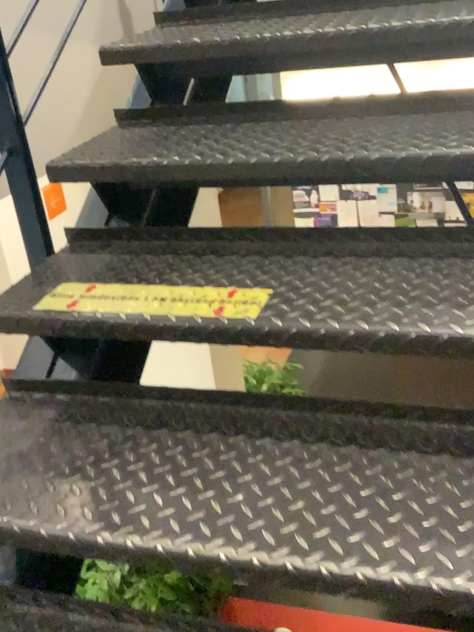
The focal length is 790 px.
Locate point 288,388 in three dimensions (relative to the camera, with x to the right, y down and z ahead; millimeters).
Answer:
(80, 112, 1237)

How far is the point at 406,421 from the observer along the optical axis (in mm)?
1191

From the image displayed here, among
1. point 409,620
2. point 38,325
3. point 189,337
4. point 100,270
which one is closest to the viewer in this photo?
point 409,620

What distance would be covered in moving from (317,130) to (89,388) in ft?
2.11

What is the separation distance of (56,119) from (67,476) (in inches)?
96.1

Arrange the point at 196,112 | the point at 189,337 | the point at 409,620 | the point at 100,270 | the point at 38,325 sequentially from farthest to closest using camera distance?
the point at 196,112 → the point at 100,270 → the point at 38,325 → the point at 189,337 → the point at 409,620

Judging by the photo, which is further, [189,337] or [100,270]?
[100,270]

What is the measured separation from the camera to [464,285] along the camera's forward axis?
1211mm

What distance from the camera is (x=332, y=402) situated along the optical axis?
4.07ft

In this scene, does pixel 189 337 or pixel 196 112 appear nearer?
pixel 189 337

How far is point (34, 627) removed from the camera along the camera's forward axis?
3.85 ft

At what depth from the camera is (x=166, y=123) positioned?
163 cm

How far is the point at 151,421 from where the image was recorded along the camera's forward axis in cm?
131

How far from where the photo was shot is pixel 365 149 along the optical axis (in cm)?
139

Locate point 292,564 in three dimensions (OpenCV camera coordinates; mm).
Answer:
(67, 300, 980)

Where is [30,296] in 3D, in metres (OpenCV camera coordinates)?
(-0.36, -0.04, 1.40)

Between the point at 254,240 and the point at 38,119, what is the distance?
2.05 metres

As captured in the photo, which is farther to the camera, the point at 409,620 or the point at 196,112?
the point at 196,112

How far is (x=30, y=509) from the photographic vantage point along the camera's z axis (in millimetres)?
1149

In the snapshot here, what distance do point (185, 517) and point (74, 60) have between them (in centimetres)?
272

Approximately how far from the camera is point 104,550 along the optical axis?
1105 mm

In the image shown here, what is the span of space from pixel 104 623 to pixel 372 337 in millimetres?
554

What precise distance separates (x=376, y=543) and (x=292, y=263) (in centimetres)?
53
